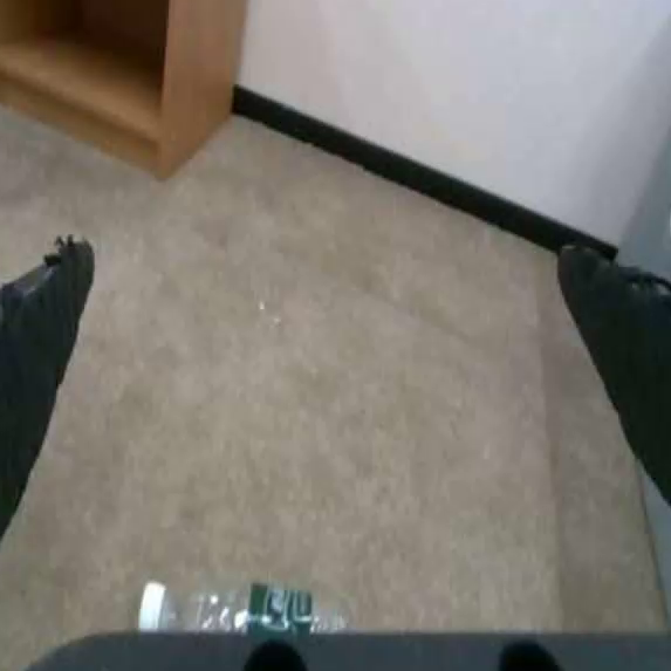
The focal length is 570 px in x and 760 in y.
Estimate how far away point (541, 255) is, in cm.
114.7
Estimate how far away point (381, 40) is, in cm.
114.6
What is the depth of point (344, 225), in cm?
106.3
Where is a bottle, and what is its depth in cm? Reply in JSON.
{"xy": [252, 609], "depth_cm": 48.4}
